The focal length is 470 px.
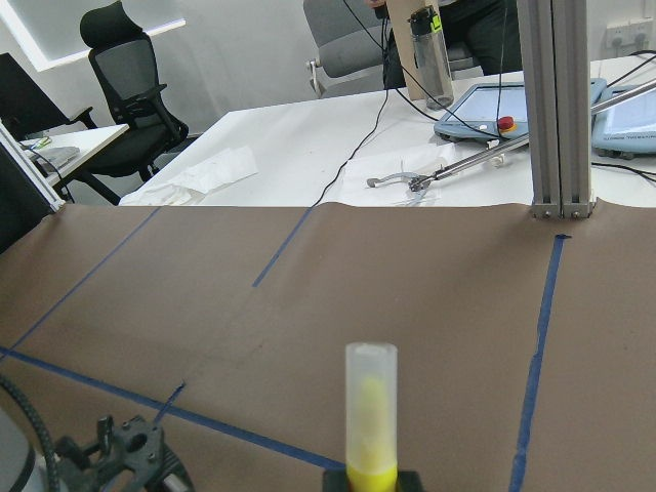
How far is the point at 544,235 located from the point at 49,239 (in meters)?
1.059

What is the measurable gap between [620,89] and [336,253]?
67.6cm

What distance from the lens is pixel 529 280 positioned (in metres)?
0.544

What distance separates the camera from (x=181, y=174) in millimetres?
1375

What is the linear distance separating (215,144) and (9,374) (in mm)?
959

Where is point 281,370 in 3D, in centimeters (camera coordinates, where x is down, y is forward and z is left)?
(15.0, 56.4, 5.7)

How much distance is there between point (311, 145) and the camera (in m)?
1.279

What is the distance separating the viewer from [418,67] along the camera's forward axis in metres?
1.168

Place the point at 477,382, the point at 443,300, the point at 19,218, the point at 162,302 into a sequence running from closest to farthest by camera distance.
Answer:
the point at 477,382, the point at 443,300, the point at 162,302, the point at 19,218

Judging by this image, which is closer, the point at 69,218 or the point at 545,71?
the point at 545,71

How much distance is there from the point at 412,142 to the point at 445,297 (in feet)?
2.013

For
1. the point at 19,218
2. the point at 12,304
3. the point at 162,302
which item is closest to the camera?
the point at 162,302

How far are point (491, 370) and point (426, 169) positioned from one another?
0.579 metres

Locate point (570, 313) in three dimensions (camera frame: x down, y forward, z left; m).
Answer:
(0.072, 0.493, -0.251)

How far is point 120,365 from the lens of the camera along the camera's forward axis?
26.40 inches

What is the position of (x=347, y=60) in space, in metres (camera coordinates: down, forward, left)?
(-0.933, 2.410, -0.095)

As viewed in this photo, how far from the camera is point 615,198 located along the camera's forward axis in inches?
29.40

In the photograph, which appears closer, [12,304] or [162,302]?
[162,302]

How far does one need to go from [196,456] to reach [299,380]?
0.444ft

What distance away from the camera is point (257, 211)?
87.8cm

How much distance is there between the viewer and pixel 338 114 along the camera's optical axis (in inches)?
54.15

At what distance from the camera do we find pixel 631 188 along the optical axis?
0.748m

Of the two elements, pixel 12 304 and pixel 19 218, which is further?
pixel 19 218
